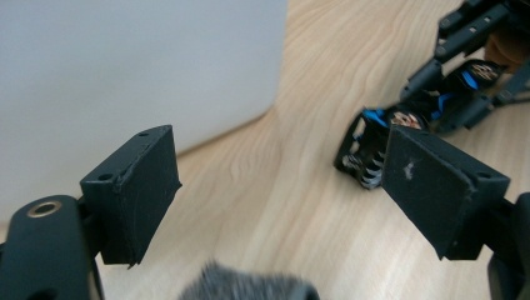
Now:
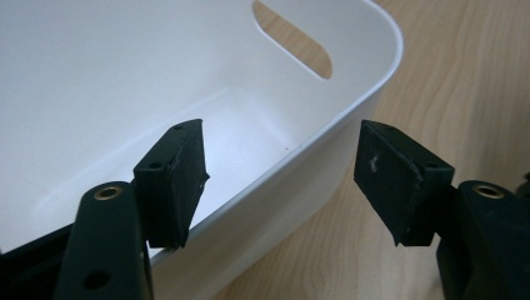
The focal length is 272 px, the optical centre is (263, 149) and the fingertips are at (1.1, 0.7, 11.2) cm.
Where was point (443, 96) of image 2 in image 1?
[376, 54]
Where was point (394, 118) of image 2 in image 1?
[333, 65]
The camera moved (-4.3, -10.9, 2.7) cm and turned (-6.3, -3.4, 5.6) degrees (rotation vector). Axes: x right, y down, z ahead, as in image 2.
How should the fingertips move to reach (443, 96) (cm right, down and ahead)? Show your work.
Same point in image 1: (376, 54)
Lens distortion: small
Without the rotation = (376, 54) rotated by (6.3, 3.4, -5.6) degrees = (389, 3)
Disparity in y = 3 - 96 = -93 px
Pixels from centre = 3 - 149 = -146 px
Depth = (focal length * move down - pixels from centre * move ahead) / disparity = (272 * (-10.9) - (-146) * 2.7) / (-93) = (-2964.8 - (-394.2)) / (-93) = -2570.6 / (-93) = 27.6 cm
Right of the camera = (x - centre x) * depth / focal length = (443 - 263) * 27.6 / 272 = 18.3 cm
Down from the camera = (y - centre y) * depth / focal length = (96 - 149) * 27.6 / 272 = -5.4 cm
Offset = (right, down, depth) - fingertips = (18.3, -5.4, 27.6) - (1.1, 0.7, 11.2) = (17.2, -6.1, 16.4) cm
Between the fingers? no
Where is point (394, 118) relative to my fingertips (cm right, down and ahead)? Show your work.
Same point in image 1: (333, 65)
Lens distortion: small
Without the rotation = (333, 65) rotated by (6.3, 3.4, -5.6) degrees = (343, 21)
Disparity in y = 21 - 118 = -97 px
Pixels from centre = 21 - 149 = -128 px
Depth = (focal length * move down - pixels from centre * move ahead) / disparity = (272 * (-10.9) - (-128) * 2.7) / (-97) = (-2964.8 - (-345.6)) / (-97) = -2619.2 / (-97) = 27.0 cm
Right of the camera = (x - centre x) * depth / focal length = (394 - 263) * 27.0 / 272 = 13.0 cm
Down from the camera = (y - centre y) * depth / focal length = (118 - 149) * 27.0 / 272 = -3.1 cm
Offset = (right, down, depth) - fingertips = (13.0, -3.1, 27.0) - (1.1, 0.7, 11.2) = (11.9, -3.8, 15.8) cm
Between the fingers? no
